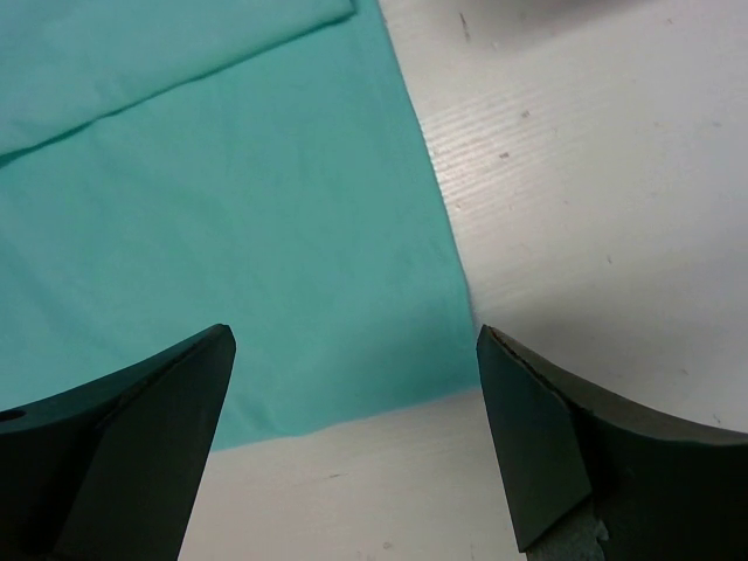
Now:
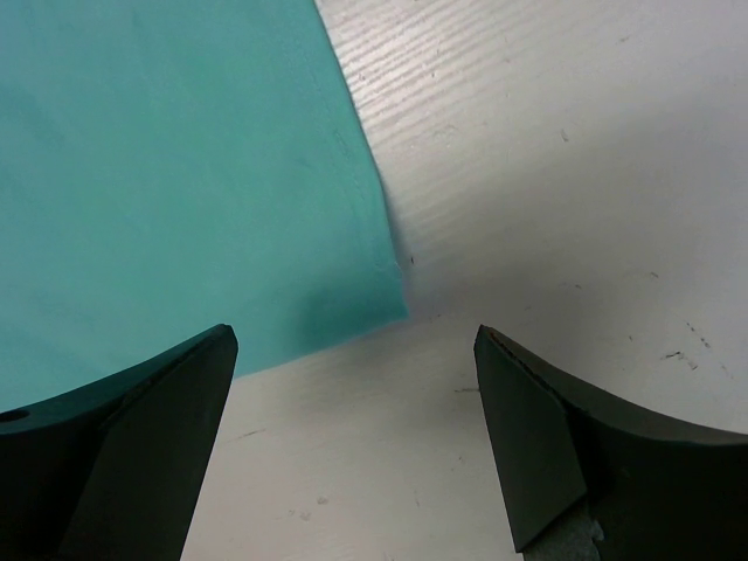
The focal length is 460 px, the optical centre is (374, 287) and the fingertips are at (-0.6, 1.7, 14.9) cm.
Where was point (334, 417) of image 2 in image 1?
[409, 469]
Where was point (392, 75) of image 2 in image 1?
[480, 206]
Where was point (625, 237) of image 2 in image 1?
[659, 339]
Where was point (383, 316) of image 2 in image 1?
[460, 383]
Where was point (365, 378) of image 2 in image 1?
[440, 436]
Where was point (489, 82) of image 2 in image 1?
[552, 216]
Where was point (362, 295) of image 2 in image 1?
[444, 364]
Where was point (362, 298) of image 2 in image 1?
[443, 367]
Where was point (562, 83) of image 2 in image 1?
[608, 222]
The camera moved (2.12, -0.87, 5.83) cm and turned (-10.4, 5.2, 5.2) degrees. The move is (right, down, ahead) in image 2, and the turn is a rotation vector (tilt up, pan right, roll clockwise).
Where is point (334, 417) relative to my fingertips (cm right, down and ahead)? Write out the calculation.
Same point in image 1: (409, 469)
Lens distortion: small
With the camera's turn undone = (409, 469) rotated by (10.4, -5.2, -5.2) degrees = (378, 376)
Parallax in x = 378 - 334 = 44 px
Pixels from centre = 378 - 374 = 4 px
Depth = (focal length * move right - pixels from centre * move ahead) / parallax = (460 * 2.12 - 4 * 5.83) / 44 = (975.2 - 23.32) / 44 = 951.88 / 44 = 21.6 cm
Right of the camera = (x - centre x) * depth / focal length = (334 - 374) * 21.6 / 460 = -1.9 cm
Down from the camera = (y - centre y) * depth / focal length = (417 - 287) * 21.6 / 460 = 6.1 cm
Offset = (right, down, depth) - fingertips = (-1.9, 6.1, 21.6) - (-0.6, 1.7, 14.9) = (-1.3, 4.4, 6.7) cm
Would the fingertips close on that exact spot? no
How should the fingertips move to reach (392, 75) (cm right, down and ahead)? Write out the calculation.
Same point in image 1: (480, 206)
Lens distortion: small
With the camera's turn undone = (480, 206) rotated by (10.4, -5.2, -5.2) degrees = (429, 110)
Parallax in x = 429 - 392 = 37 px
Pixels from centre = 429 - 374 = 55 px
Depth = (focal length * move right - pixels from centre * move ahead) / parallax = (460 * 2.12 - 55 * 5.83) / 37 = (975.2 - 320.65) / 37 = 654.55 / 37 = 17.7 cm
Right of the camera = (x - centre x) * depth / focal length = (392 - 374) * 17.7 / 460 = 0.7 cm
Down from the camera = (y - centre y) * depth / focal length = (75 - 287) * 17.7 / 460 = -8.2 cm
Offset = (right, down, depth) - fingertips = (0.7, -8.2, 17.7) - (-0.6, 1.7, 14.9) = (1.3, -9.9, 2.8) cm
Would the fingertips close on that exact spot? no
